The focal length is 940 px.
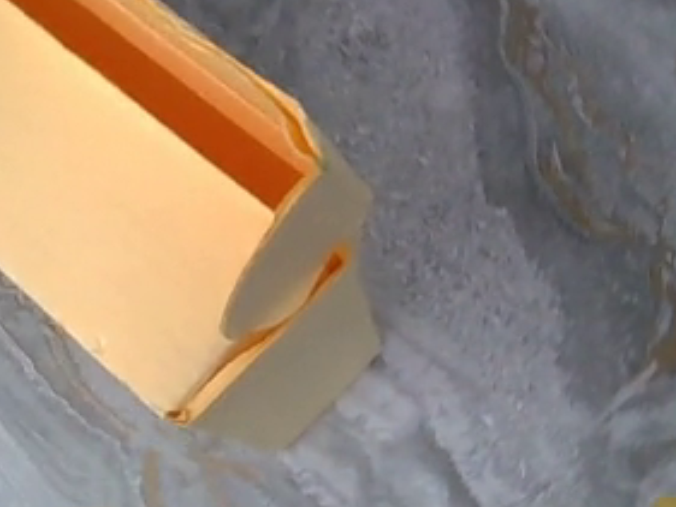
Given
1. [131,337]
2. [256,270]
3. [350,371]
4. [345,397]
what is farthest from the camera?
[345,397]

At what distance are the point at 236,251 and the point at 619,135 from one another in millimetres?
154

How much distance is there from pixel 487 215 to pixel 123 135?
0.13m

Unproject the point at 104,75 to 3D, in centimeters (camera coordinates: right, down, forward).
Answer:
(-4.2, -3.3, 17.1)

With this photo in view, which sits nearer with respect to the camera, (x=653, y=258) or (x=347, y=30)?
(x=653, y=258)

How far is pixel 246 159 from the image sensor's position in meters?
0.17

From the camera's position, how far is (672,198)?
265 millimetres

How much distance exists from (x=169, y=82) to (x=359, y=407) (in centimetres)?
12.0

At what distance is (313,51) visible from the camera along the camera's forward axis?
285 millimetres

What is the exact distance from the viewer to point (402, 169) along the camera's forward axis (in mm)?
273

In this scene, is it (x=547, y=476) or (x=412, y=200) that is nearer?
(x=547, y=476)

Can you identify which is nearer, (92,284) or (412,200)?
(92,284)

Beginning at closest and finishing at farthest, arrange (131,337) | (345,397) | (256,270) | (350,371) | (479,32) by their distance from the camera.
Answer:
(256,270), (131,337), (350,371), (345,397), (479,32)

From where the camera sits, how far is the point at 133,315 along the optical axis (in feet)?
0.52

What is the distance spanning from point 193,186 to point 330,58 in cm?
13.4

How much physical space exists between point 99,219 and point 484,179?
138mm

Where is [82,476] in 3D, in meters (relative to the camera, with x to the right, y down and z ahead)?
(-0.068, 0.060, 0.259)

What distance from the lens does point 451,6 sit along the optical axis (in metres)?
0.28

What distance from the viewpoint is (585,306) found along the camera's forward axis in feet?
0.85

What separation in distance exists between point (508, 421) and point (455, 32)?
117mm

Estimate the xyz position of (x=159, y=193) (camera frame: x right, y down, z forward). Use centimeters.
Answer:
(-3.0, -1.0, 16.1)

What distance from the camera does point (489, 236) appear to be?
0.875 ft

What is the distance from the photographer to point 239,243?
158 mm
